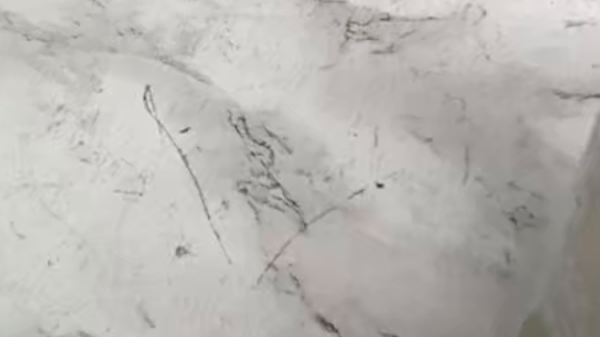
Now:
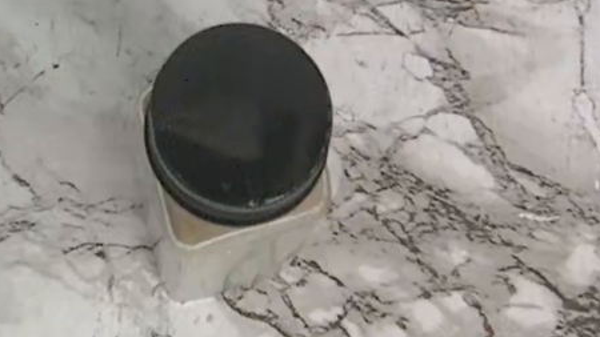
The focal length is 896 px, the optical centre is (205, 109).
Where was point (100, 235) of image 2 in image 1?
out of view
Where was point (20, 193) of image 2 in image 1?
out of view
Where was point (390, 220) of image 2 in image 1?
out of view
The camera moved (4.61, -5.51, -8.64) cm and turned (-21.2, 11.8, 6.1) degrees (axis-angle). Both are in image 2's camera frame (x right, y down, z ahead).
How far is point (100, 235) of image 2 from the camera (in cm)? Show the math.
Same point in image 1: out of view, so can't triangulate
Estimated depth ≈ 29.4 cm
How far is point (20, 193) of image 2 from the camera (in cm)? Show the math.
Same point in image 1: out of view, so can't triangulate
Estimated depth ≈ 29.6 cm
